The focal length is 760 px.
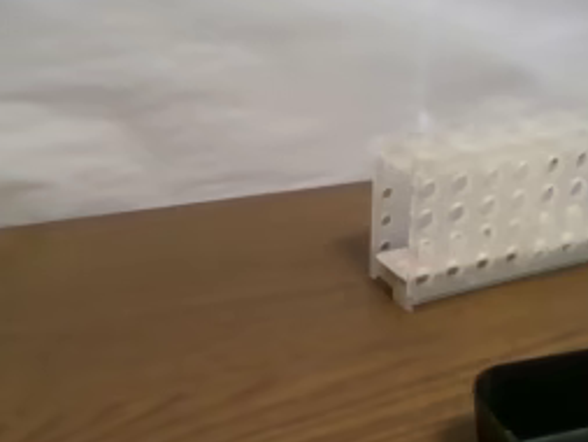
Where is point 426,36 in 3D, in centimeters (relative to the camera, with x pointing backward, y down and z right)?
(-63.7, -14.8, 10.6)

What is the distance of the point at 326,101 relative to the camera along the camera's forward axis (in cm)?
63.8

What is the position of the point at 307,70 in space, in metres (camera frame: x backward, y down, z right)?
(-0.624, -0.119, 0.010)

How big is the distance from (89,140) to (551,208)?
1.146 ft

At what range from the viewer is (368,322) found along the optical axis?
1.552ft

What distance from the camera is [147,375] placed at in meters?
0.424

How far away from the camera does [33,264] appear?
0.553 metres

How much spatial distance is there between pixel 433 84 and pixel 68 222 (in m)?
0.326

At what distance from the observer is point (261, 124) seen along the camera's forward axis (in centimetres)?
63.2

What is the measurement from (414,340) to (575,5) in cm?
36.0

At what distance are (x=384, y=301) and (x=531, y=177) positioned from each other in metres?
0.119

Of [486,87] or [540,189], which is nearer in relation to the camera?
[540,189]

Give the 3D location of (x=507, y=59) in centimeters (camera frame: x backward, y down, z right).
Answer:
(-66.5, -13.4, 17.8)

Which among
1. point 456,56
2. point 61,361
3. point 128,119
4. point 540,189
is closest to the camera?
point 61,361

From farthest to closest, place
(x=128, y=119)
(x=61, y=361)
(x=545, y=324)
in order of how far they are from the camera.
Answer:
(x=128, y=119)
(x=545, y=324)
(x=61, y=361)

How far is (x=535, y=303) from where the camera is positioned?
489 millimetres

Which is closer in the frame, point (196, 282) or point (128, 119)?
point (196, 282)

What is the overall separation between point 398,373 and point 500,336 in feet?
0.244

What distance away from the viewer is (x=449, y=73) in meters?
0.656

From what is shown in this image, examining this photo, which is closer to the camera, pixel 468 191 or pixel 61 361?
pixel 61 361

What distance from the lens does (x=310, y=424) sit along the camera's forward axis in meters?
0.384

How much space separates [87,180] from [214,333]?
0.717 ft

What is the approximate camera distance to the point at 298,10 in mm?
603
